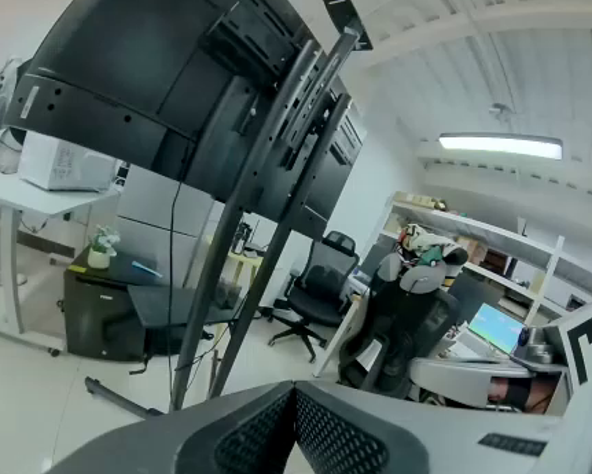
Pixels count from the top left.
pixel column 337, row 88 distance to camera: 0.82 metres.
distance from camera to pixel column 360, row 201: 2.55 metres.
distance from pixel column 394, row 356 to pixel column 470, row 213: 3.36 metres.
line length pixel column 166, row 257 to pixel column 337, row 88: 1.33 metres.
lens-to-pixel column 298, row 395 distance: 0.08 metres.
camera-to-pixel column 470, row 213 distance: 2.96 metres.
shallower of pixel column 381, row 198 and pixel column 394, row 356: Pixel column 394, row 356.
